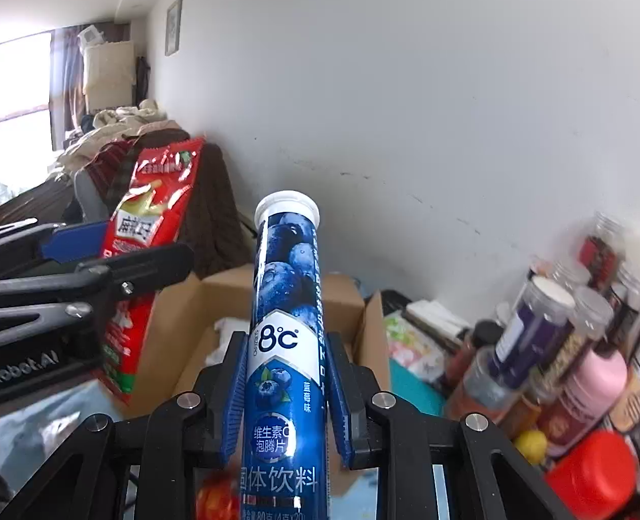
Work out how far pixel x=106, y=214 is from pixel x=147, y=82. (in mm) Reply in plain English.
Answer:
The segment joining pixel x=106, y=214 and pixel x=147, y=82 has a length of 2276 mm.
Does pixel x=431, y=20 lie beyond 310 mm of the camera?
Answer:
yes
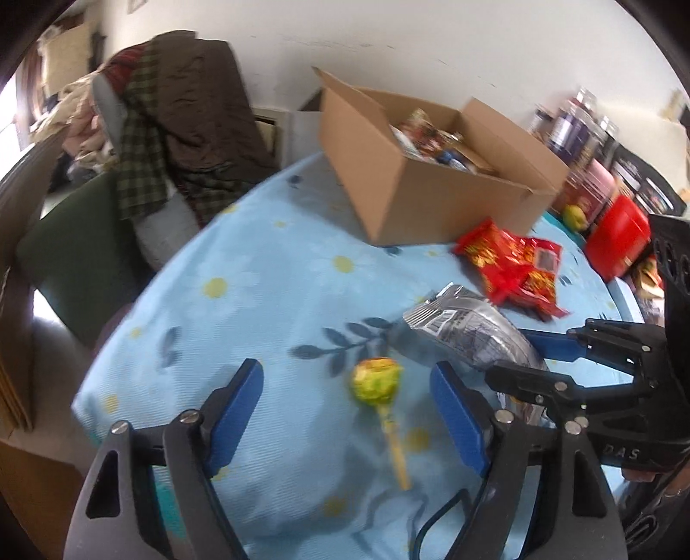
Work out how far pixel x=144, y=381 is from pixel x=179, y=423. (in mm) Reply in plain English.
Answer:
The segment joining pixel x=144, y=381 and pixel x=179, y=423 has a length of 69 mm.
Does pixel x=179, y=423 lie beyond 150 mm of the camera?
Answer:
no
